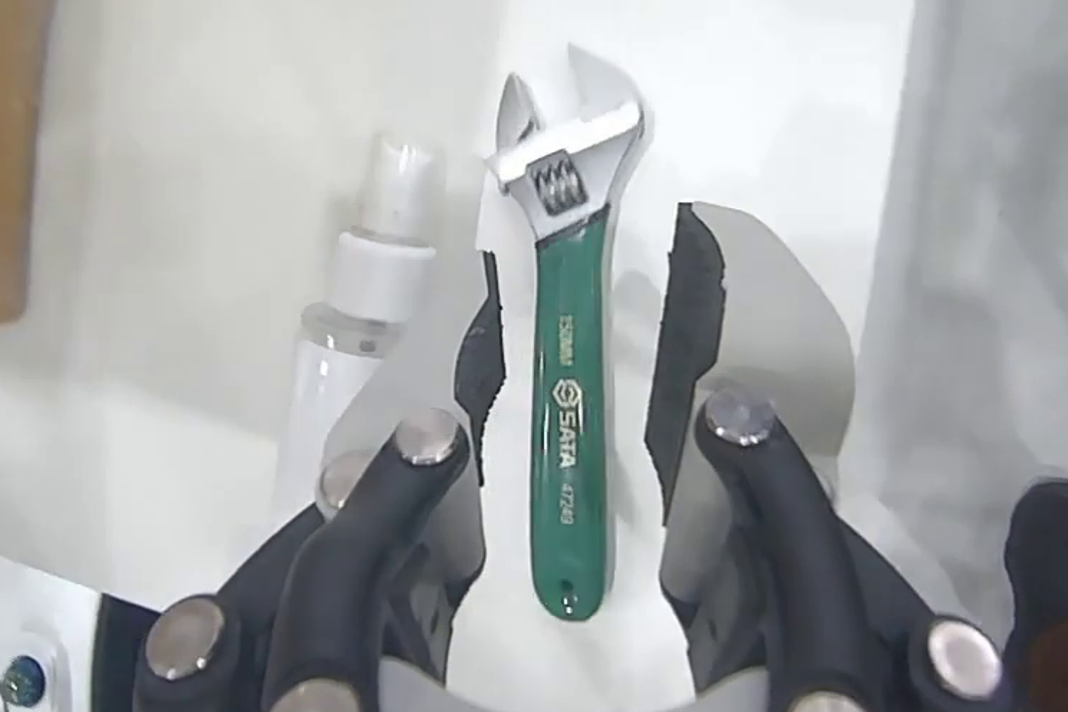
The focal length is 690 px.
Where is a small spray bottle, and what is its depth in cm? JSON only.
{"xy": [381, 254], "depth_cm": 17.9}
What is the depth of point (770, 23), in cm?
17.0
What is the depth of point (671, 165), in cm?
17.8
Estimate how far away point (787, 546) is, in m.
0.074
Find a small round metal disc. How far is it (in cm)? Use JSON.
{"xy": [190, 628], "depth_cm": 6.9}
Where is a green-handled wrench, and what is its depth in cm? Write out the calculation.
Location: (560, 170)
Endpoints: (535, 592), (574, 48)
Size in the image = √((574 - 535)² + (592 - 48)²) = 545 px
True size ≈ 15.0 cm
Depth = focal length · true size / size in the image = 690 · 15.0 / 545 = 19.0 cm
